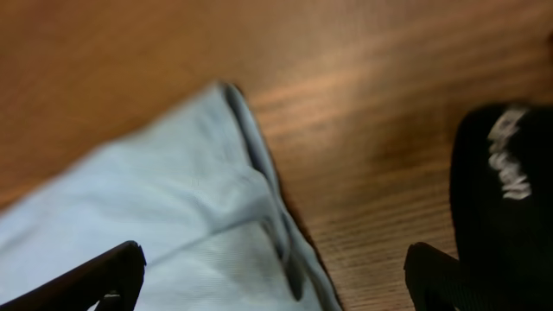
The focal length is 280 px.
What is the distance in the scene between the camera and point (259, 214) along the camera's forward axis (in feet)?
0.56

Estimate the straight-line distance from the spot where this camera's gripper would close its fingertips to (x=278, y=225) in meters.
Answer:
0.07

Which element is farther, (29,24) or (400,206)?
(29,24)

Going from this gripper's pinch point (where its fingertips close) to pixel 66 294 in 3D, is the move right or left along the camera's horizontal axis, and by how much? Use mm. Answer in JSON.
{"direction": "left", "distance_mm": 46}

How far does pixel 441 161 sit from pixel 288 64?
0.09 metres

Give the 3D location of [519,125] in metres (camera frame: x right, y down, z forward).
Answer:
(0.087, -0.010, 0.099)

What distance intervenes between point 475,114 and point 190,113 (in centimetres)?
15.4

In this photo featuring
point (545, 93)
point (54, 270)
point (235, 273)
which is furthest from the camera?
point (54, 270)

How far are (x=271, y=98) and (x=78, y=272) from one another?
118 mm

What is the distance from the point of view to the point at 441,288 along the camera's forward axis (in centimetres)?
7.5

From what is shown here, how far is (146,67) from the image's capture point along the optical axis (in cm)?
17.8

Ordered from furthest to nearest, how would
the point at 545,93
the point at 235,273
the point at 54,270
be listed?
the point at 54,270
the point at 235,273
the point at 545,93

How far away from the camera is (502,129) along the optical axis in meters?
0.10

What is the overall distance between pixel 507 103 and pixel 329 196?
95mm

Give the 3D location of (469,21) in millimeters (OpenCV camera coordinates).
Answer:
(90, -61, 128)

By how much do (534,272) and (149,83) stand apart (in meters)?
0.23

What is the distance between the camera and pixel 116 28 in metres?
0.18

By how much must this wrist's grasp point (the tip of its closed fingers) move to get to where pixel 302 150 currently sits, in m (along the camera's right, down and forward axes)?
(0.016, -0.037, 0.064)

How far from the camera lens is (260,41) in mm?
155

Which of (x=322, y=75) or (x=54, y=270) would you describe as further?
(x=54, y=270)

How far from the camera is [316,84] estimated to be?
151mm

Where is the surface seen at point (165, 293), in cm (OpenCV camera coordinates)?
(-7.9, 10.1, 20.3)

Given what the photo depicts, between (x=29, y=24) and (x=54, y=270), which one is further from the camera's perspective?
(x=54, y=270)

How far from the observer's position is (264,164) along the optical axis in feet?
0.54

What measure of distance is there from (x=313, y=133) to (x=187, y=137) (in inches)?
3.11

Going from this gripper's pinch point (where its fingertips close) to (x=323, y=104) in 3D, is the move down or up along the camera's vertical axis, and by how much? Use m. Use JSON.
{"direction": "up", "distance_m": 0.062}

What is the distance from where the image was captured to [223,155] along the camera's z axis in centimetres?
17.2
